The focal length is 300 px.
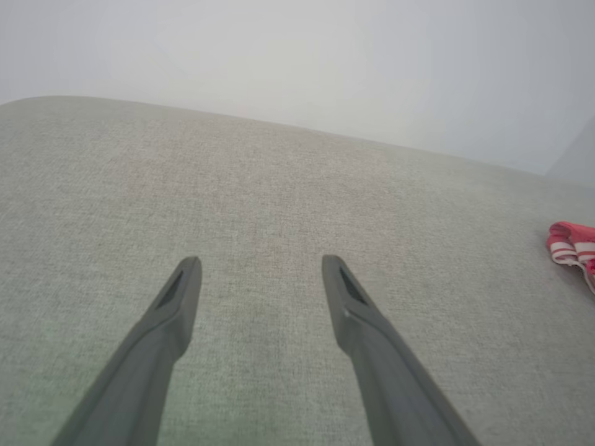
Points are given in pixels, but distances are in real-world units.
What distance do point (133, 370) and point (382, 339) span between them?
2.22 inches

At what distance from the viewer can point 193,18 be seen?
0.468 meters

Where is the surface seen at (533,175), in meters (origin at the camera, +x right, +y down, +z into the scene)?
(0.333, -0.067, 0.454)

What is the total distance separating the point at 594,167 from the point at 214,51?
92.3 cm

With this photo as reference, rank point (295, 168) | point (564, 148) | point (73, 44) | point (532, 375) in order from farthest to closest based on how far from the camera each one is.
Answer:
point (564, 148) > point (73, 44) > point (295, 168) > point (532, 375)

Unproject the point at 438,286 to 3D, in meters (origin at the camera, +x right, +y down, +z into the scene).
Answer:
(0.099, 0.045, 0.221)

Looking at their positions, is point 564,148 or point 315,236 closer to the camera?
point 315,236

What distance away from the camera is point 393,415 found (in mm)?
57

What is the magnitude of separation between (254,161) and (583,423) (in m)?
0.298

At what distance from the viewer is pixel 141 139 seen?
290 millimetres

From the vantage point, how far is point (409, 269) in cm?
22.6

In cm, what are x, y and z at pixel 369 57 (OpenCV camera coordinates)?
(12.0, -28.0, 53.6)

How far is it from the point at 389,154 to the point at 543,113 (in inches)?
18.25

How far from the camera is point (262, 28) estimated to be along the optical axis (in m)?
0.489

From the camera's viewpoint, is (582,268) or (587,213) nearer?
(582,268)

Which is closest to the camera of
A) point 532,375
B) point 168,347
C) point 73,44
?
point 168,347

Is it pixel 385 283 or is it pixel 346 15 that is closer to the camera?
pixel 385 283

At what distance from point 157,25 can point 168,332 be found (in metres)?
0.554

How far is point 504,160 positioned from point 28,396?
0.831m

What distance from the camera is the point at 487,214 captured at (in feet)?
1.026

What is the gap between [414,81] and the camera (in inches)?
22.37

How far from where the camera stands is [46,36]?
450 millimetres

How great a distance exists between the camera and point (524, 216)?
12.95 inches
